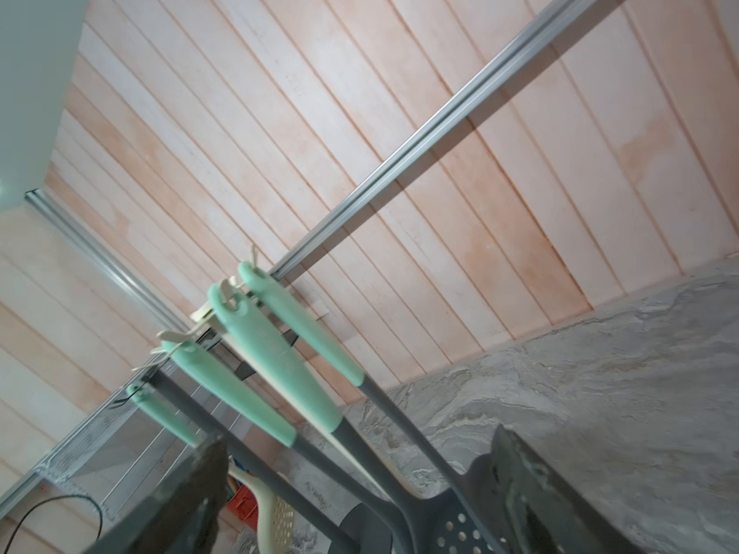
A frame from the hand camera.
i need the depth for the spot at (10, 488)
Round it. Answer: Somewhere near 0.59 metres.
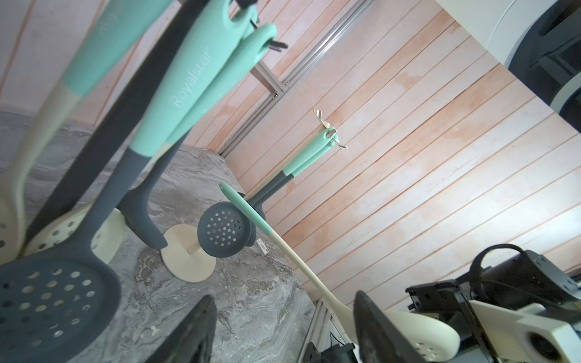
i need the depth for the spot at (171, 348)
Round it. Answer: Somewhere near 0.06 metres.
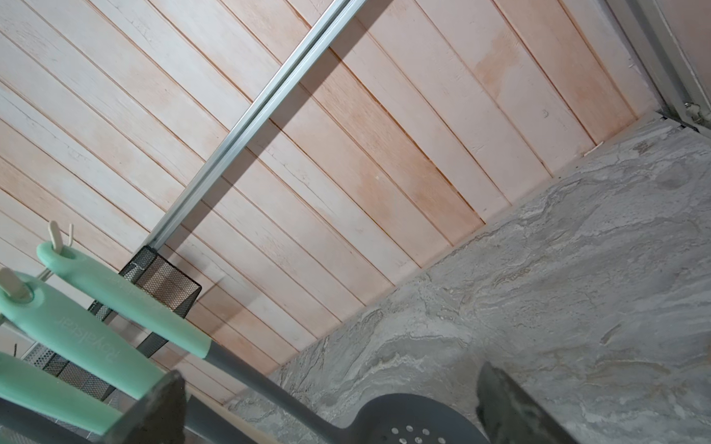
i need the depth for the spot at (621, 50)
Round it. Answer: Somewhere near 0.45 metres.
